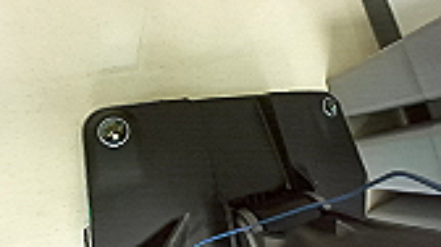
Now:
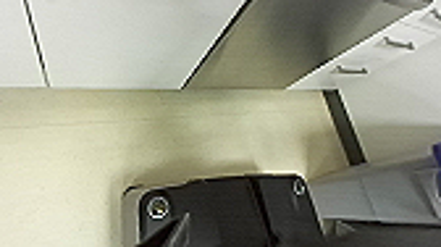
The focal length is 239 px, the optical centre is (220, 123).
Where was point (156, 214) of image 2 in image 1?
[110, 140]
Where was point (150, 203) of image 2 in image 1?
[101, 125]
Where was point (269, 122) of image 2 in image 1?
[287, 36]
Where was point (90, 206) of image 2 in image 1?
[54, 143]
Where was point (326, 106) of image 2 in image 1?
[364, 16]
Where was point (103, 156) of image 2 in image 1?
[64, 82]
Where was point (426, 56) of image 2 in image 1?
out of view
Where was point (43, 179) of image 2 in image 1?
out of view
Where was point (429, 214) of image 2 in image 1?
out of view
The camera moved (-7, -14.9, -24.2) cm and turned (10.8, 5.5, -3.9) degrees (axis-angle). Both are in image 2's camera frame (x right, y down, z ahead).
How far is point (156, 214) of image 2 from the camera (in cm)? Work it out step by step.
In image 1: (110, 140)
Lens distortion: small
Corrected for the turn = (110, 140) rotated by (-10.8, -5.5, 3.9) degrees = (74, 179)
Parallax in x = 74 - 156 = -82 px
Pixels from centre = 74 - 220 = -146 px
Depth = (focal length * move right - pixels from centre * move ahead) / parallax = (239 * (-7) - (-146) * (-24.2)) / (-82) = (-1673 - 3533.2) / (-82) = -5206.2 / (-82) = 63.5 cm
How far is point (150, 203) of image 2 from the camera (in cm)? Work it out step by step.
In image 1: (101, 125)
Lens distortion: small
Corrected for the turn = (101, 125) rotated by (-10.8, -5.5, 3.9) degrees = (67, 162)
Parallax in x = 67 - 150 = -83 px
Pixels from centre = 67 - 220 = -153 px
Depth = (focal length * move right - pixels from centre * move ahead) / parallax = (239 * (-7) - (-153) * (-24.2)) / (-83) = (-1673 - 3702.6) / (-83) = -5375.6 / (-83) = 64.8 cm
